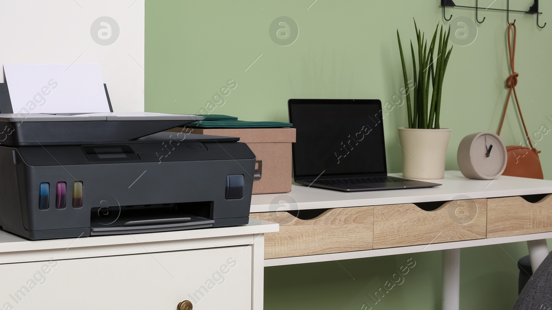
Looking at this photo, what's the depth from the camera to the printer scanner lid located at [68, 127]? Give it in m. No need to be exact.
roughly 1.50 m

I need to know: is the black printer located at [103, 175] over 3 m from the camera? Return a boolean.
false

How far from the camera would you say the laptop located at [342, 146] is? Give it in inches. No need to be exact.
roughly 86 in

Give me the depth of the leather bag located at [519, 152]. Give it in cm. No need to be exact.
roughly 242 cm

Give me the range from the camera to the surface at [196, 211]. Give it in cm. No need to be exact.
roughly 161 cm

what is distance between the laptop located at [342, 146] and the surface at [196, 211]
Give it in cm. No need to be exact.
roughly 68 cm

